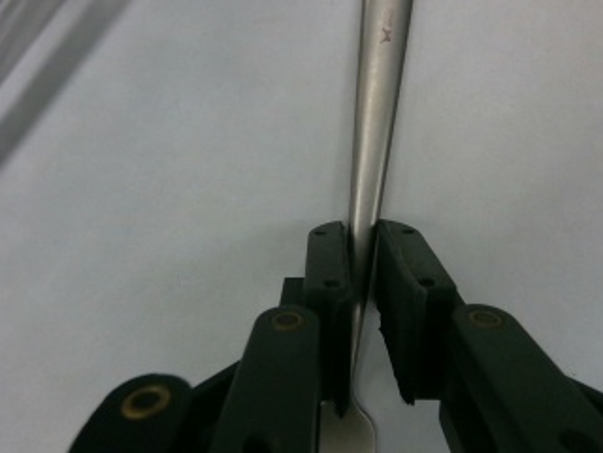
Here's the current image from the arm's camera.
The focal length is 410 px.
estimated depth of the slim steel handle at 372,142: 106 millimetres.
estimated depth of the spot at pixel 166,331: 114 millimetres.
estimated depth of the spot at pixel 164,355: 115 millimetres.
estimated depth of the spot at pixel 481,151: 105 millimetres.
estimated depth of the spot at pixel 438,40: 104 millimetres.
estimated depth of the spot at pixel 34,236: 115 millimetres.
